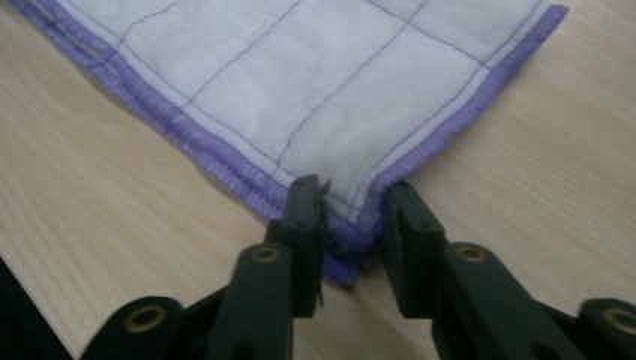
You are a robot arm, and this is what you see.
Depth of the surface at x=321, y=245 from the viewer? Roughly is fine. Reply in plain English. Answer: The surface at x=321, y=245 sits 8 centimetres from the camera.
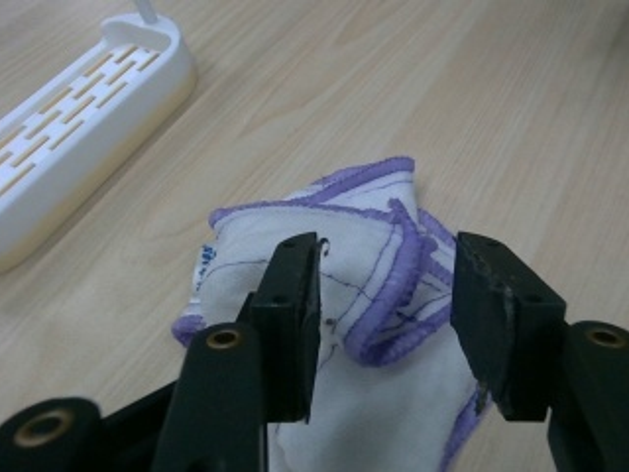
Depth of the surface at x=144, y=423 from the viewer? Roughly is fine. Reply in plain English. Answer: The surface at x=144, y=423 sits 7 centimetres from the camera.
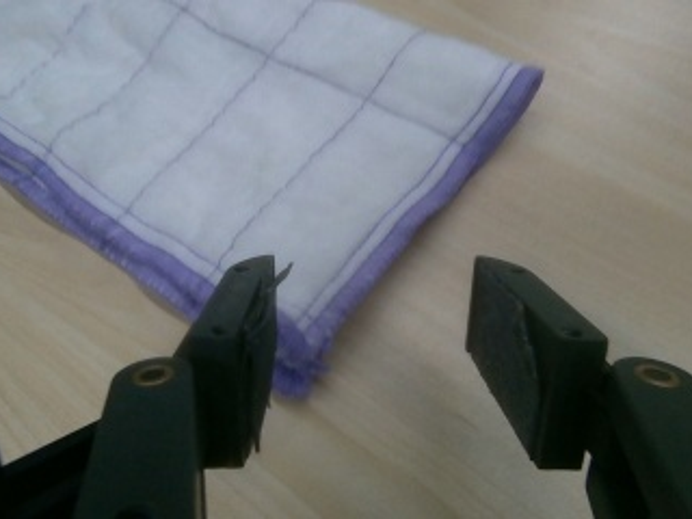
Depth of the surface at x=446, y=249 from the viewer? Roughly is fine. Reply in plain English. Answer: The surface at x=446, y=249 sits 15 centimetres from the camera.
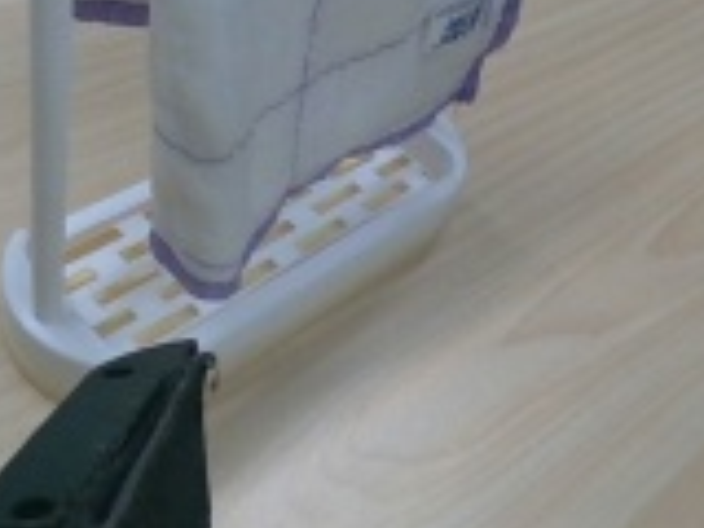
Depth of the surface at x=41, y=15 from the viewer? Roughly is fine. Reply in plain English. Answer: The surface at x=41, y=15 sits 18 centimetres from the camera.
